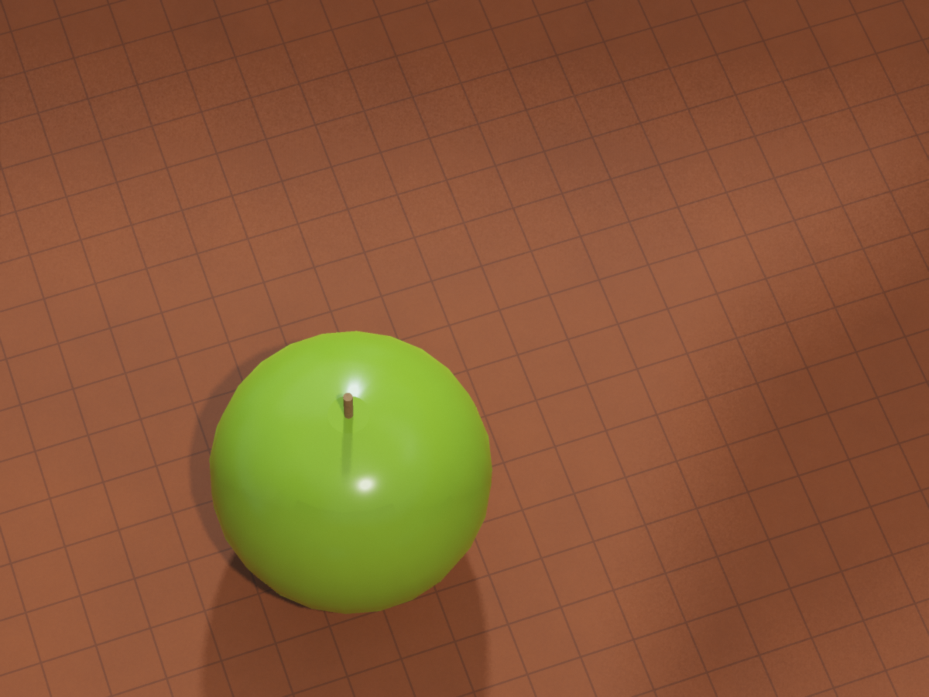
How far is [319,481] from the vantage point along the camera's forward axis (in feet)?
2.372

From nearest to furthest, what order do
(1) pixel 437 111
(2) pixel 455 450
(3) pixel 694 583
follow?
(2) pixel 455 450 → (3) pixel 694 583 → (1) pixel 437 111

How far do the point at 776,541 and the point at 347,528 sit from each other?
13.5 cm

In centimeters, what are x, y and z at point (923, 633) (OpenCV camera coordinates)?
(12.7, 7.9, 77.8)

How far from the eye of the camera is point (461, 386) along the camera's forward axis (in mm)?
754

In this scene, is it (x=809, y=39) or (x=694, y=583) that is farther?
(x=809, y=39)

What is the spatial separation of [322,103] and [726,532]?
7.23 inches

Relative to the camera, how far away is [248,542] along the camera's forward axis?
73.8cm

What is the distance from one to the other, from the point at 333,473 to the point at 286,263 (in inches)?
4.80

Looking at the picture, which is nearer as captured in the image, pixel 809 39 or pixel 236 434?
pixel 236 434

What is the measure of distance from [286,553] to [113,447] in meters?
0.091

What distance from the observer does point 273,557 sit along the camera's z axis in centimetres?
73.4

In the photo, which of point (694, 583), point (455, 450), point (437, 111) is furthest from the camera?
point (437, 111)

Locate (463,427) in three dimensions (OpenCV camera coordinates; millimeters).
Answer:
(0, 21, 740)

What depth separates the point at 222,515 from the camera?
74.5 centimetres

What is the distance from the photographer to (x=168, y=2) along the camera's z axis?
871mm

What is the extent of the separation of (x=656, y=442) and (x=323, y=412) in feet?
0.390

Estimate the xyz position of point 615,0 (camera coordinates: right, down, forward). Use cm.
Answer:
(4.7, -10.8, 87.4)

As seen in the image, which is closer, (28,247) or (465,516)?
(465,516)

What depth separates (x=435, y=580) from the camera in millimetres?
749

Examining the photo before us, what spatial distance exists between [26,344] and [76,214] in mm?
45

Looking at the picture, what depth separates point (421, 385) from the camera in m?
0.738

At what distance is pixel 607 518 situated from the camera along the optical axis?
793mm
